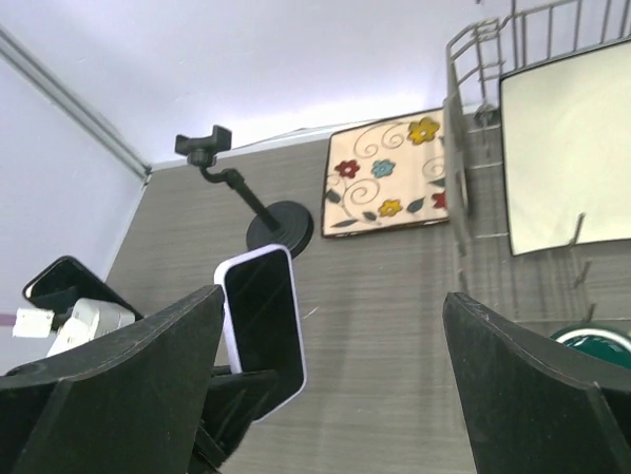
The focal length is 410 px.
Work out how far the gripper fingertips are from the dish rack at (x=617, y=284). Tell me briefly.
It's 420 mm.
